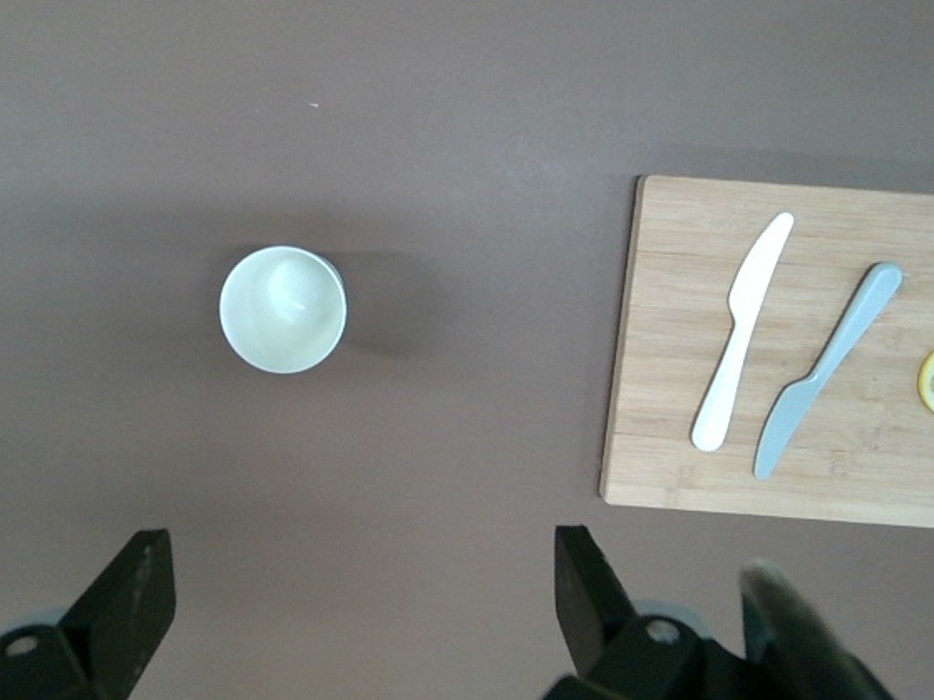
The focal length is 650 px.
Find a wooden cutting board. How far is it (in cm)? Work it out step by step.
Location: (861, 456)
Opposite edges: (768, 515), (791, 186)
Span in the image = sqrt((791 - 768)**2 + (515 - 186)**2) = 330 px
Actual span ~ 23.6 cm
Depth = focal length * actual span / span in the image = 650 * 23.6 / 330 = 46.5 cm
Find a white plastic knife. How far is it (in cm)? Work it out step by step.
Location: (757, 268)
Opposite edges: (700, 449), (773, 218)
Span in the image = sqrt((773 - 700)**2 + (449 - 218)**2) = 242 px
Actual span ~ 16.8 cm
Depth = focal length * actual span / span in the image = 650 * 16.8 / 242 = 45.1 cm
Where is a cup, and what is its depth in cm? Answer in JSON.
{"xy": [285, 293], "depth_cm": 46.2}
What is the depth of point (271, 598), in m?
0.496
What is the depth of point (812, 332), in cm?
44.7
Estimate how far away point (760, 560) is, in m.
0.484
